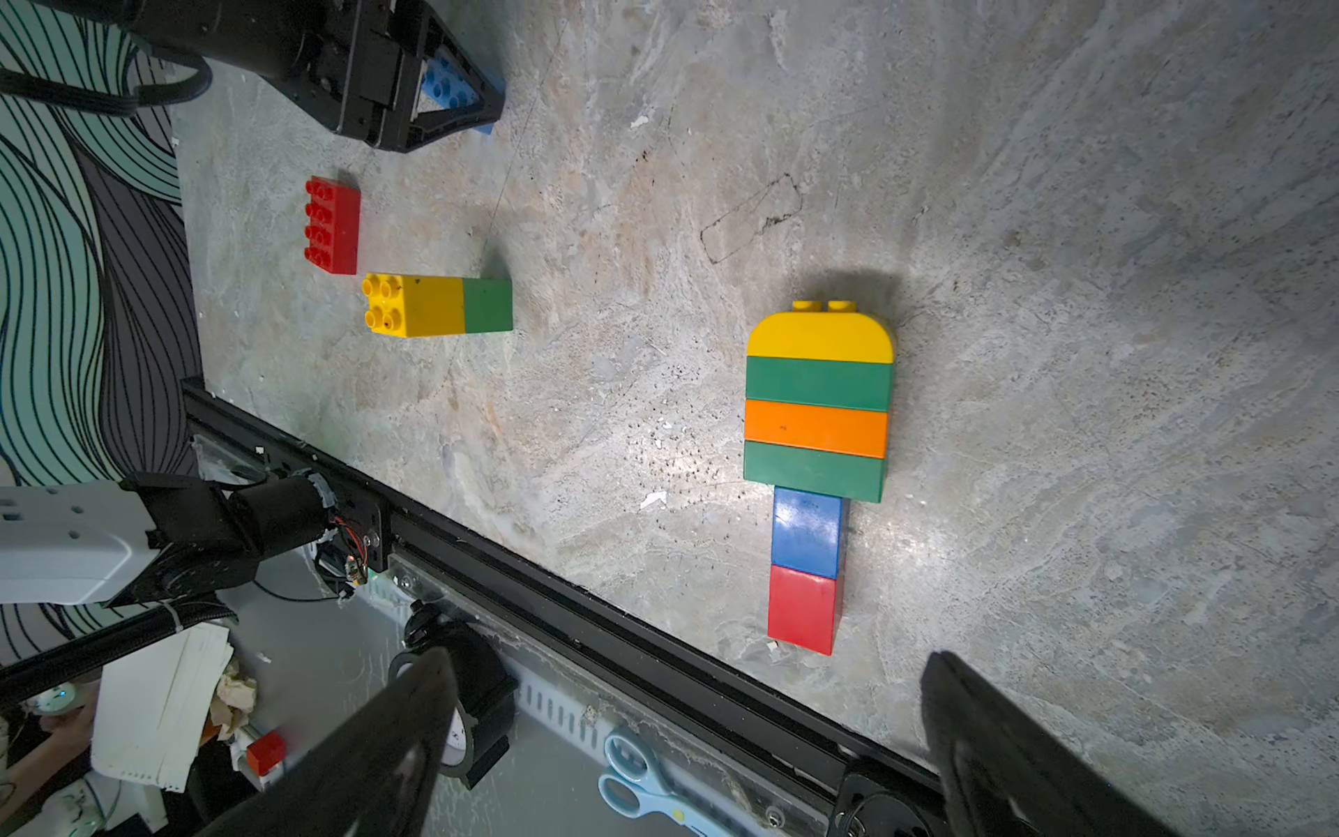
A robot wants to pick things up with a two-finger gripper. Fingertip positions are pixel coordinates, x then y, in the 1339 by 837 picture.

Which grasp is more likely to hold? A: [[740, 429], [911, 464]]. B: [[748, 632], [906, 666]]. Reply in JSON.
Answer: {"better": "A", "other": "slips"}

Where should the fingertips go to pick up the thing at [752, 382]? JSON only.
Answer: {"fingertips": [[739, 461], [910, 487]]}

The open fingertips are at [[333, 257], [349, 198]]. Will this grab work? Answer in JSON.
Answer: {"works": false, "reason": "too_narrow"}

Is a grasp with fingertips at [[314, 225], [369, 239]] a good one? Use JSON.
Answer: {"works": true}

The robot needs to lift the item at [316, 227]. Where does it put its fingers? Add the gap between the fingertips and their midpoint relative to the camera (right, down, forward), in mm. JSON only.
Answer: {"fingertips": [[338, 276], [345, 176]], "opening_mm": 75, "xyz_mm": [-278, -141, 384]}

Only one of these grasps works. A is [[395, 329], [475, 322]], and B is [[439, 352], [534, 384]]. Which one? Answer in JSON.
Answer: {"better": "A", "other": "finger_hits_object"}

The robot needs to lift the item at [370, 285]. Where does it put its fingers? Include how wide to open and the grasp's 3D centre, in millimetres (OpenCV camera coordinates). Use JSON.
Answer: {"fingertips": [[437, 252], [444, 359]], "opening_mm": 59, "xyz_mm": [-146, -61, 286]}

